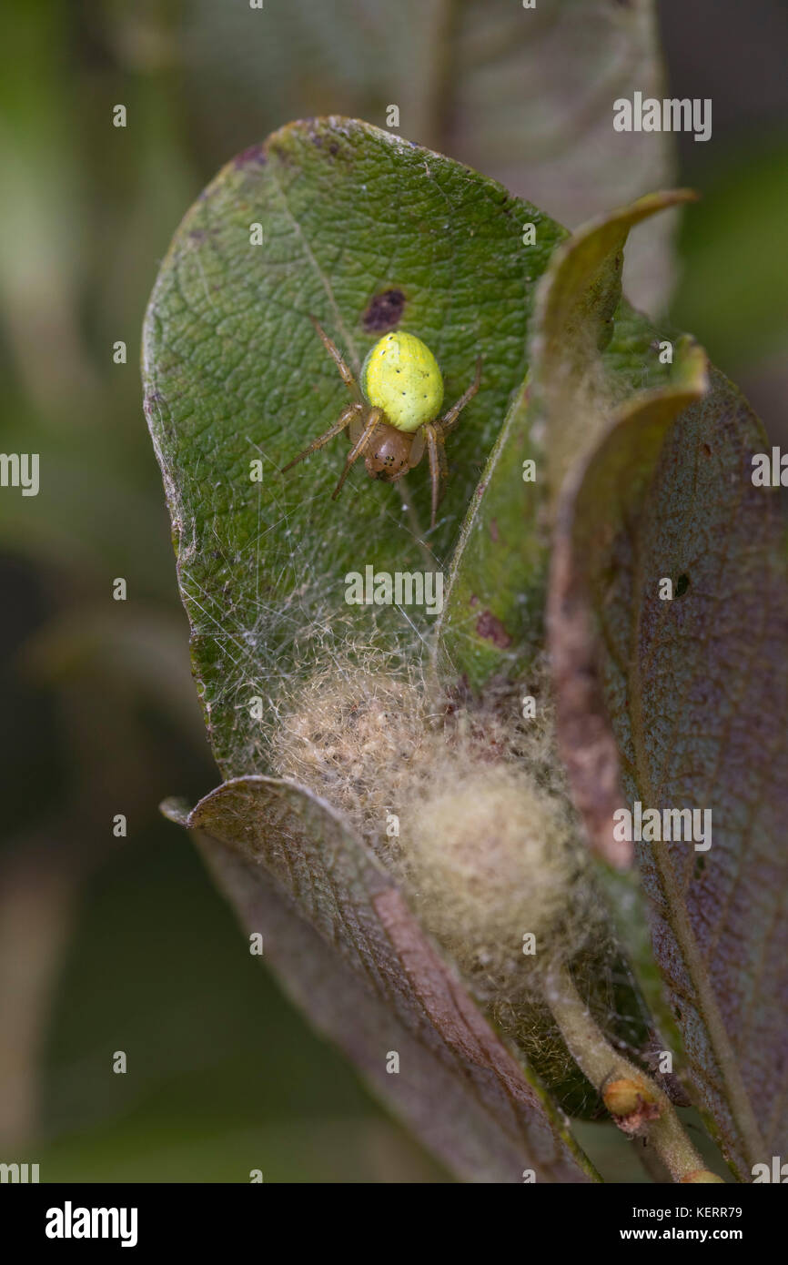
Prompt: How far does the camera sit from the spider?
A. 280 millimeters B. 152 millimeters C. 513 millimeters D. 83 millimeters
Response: D

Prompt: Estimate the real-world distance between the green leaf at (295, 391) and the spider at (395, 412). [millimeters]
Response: 6 millimeters.

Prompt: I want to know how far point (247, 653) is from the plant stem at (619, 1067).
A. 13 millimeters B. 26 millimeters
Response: B

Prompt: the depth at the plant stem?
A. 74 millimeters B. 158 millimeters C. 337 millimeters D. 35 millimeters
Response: A

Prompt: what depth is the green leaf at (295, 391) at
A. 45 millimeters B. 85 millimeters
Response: B

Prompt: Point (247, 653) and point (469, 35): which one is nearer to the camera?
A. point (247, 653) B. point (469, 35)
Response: A

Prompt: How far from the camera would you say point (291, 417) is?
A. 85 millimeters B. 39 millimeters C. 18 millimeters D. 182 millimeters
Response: A

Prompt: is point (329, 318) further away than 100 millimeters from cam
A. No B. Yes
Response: A

